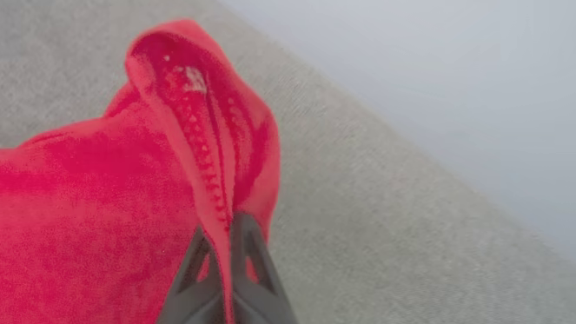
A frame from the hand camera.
The picture puts pixel (303, 219) at a depth of 227 mm.
The depth at pixel (60, 204) is 174 mm.
Pixel (397, 162) lies at roughly 267 mm from the camera.
Straight-line distance, pixel (60, 204) to pixel (407, 288): 178 mm.
In this image, the depth of pixel (407, 288) is roughly 238 mm.
A straight line from pixel (303, 219) to pixel (367, 167) would be 55 mm long.
The nearer to the camera, of pixel (367, 167) and pixel (104, 235), is pixel (104, 235).
